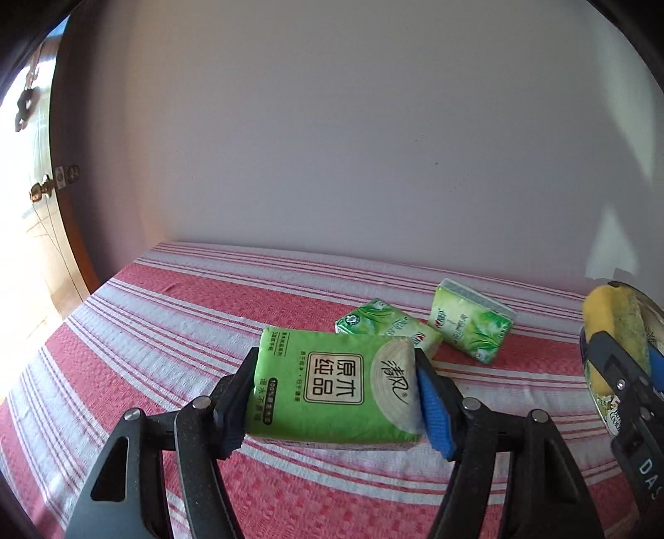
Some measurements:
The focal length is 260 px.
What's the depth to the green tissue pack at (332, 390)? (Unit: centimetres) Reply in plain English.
The camera is 8.5 cm from the green tissue pack at (332, 390).
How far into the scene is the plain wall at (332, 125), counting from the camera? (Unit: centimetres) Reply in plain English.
Somewhere near 26.7 cm.
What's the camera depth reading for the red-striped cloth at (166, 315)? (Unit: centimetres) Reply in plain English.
The camera is 24.8 cm from the red-striped cloth at (166, 315).
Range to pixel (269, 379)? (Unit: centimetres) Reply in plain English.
About 8.7 cm from the camera.
